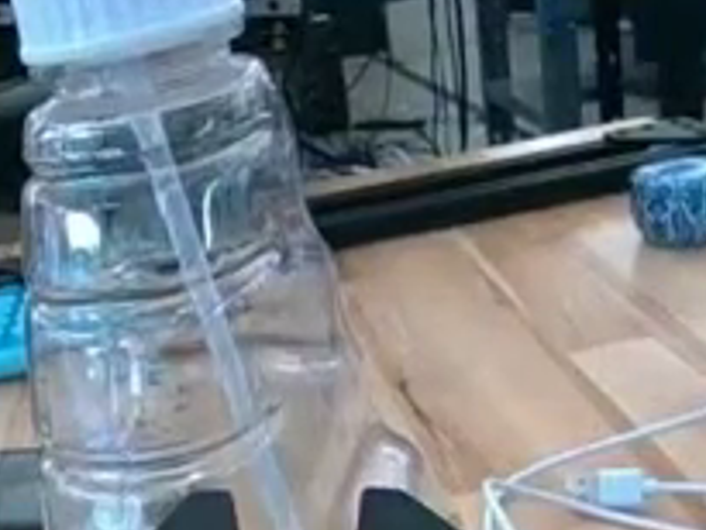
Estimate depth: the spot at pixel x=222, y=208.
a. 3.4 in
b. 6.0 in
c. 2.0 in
b.
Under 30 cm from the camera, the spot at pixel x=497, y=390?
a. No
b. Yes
a.
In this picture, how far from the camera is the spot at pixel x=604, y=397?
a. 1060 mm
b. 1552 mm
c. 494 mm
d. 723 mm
c.
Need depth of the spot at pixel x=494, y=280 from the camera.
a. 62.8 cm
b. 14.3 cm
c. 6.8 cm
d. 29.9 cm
a.
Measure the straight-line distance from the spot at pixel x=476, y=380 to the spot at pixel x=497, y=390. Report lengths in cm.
1.3 cm.
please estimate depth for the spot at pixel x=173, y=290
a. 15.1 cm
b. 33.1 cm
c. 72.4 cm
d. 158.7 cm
a.
